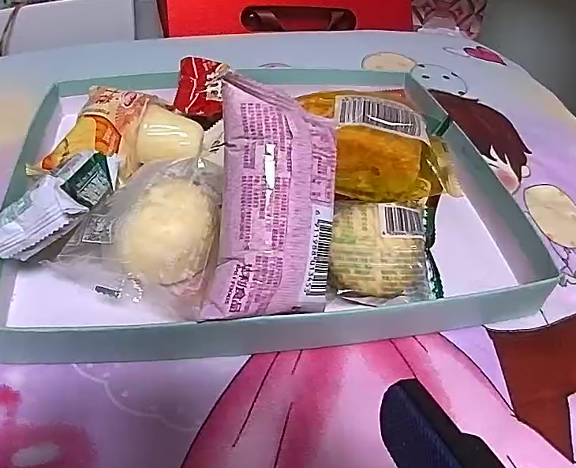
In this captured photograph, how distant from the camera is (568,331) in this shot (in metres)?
0.241

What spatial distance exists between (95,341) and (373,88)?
30.3 centimetres

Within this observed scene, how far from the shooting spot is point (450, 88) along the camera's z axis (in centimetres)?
41.8

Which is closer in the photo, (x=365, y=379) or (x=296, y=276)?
(x=296, y=276)

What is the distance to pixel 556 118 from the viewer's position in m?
0.422

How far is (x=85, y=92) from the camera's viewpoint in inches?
13.37

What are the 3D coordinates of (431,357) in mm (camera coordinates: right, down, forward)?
(71, 58, 223)

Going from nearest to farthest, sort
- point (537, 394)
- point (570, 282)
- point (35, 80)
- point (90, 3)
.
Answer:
point (537, 394) < point (570, 282) < point (35, 80) < point (90, 3)

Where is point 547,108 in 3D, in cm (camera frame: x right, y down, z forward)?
(27.1, -12.3, 43.5)

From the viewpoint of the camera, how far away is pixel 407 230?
0.789 ft

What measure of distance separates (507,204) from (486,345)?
0.094 metres

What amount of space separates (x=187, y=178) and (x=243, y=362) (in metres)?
0.094

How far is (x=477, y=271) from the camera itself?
0.882 ft

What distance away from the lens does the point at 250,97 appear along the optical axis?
19.1cm

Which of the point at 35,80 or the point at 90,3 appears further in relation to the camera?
the point at 90,3

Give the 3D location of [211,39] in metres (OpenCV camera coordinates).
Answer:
(-0.073, -0.205, 0.478)

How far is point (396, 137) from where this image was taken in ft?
0.768

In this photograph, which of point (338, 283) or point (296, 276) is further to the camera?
point (338, 283)

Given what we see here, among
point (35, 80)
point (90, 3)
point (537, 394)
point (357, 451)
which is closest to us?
point (357, 451)

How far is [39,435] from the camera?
0.171 metres

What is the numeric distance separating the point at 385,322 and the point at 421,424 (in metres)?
0.125

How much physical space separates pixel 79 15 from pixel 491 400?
0.518m

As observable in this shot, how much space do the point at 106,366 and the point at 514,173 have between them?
0.310 metres
